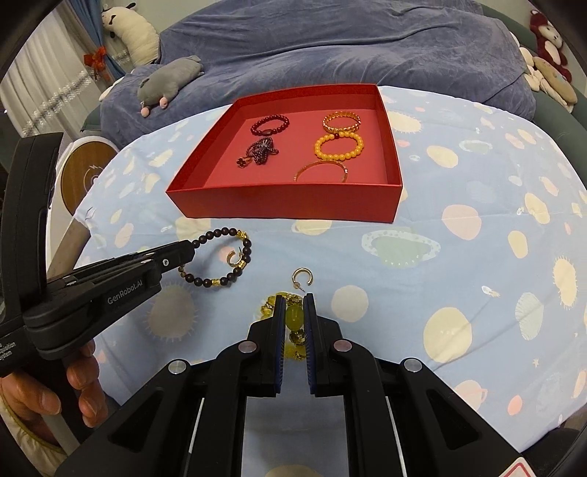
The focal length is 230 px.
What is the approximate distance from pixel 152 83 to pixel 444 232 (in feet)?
4.194

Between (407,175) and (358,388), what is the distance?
9.40 inches

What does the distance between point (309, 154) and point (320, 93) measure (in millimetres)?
135

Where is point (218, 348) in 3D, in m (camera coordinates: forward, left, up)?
(0.176, 0.067, -0.088)

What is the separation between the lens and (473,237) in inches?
6.81

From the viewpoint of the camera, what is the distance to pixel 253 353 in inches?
2.73

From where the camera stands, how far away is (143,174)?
0.364m

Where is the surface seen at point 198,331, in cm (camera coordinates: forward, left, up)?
(18.8, 9.0, -7.8)

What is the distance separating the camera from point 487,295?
14.4 cm

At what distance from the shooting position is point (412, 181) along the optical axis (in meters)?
0.222

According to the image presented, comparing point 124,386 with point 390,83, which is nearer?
point 124,386

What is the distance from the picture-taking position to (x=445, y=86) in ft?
1.838

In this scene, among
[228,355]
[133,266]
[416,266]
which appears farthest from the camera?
[416,266]

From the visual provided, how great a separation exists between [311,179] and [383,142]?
0.110 m

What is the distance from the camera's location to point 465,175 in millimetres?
212

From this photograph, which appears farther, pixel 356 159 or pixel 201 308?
pixel 356 159

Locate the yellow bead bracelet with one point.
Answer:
[293, 317]

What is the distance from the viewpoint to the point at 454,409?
0.130ft
